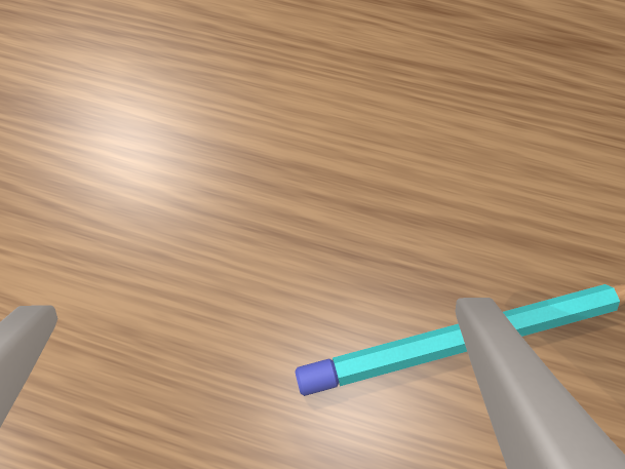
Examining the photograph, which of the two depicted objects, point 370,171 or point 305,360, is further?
point 370,171

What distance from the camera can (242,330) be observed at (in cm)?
18.2

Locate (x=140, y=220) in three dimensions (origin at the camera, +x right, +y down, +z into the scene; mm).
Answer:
(-62, -5, 196)

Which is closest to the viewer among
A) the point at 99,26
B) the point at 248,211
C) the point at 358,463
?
the point at 358,463

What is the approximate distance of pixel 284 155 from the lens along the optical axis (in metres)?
0.203

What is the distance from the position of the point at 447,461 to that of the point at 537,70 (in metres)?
0.148

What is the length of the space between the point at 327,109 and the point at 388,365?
99 millimetres

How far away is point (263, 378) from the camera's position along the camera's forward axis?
17.7 centimetres

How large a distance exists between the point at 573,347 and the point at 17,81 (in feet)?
0.742

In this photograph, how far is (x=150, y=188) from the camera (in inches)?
7.86

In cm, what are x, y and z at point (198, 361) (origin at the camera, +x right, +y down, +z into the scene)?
(-3.7, 4.1, 17.9)

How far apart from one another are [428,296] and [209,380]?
0.077 meters

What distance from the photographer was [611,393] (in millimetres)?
173

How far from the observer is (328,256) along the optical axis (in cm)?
19.0

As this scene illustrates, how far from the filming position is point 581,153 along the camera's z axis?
0.661 ft

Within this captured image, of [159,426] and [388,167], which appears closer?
[159,426]

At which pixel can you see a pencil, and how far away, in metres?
(453,341), 0.171 metres

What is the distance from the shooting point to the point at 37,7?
0.748 feet
